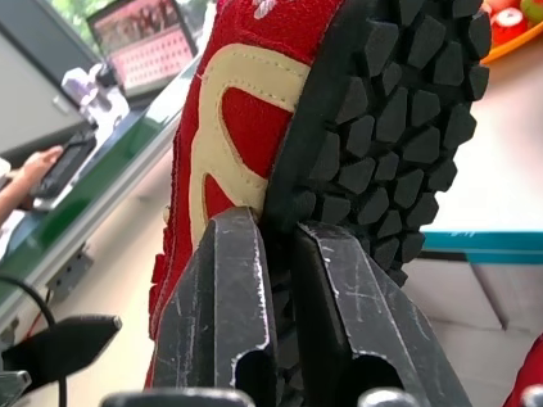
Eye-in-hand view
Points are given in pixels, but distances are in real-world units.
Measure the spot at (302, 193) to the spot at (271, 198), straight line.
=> 0.006 m
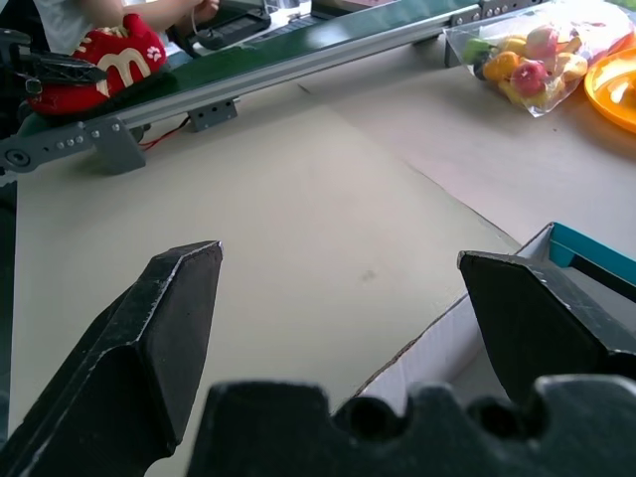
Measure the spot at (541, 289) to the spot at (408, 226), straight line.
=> 0.274 m
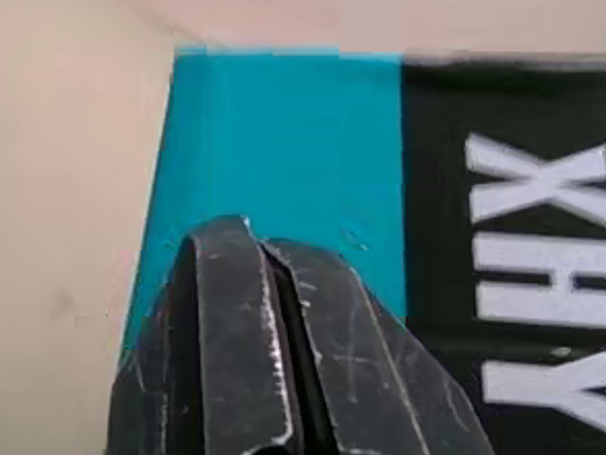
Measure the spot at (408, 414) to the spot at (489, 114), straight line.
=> 0.086 m
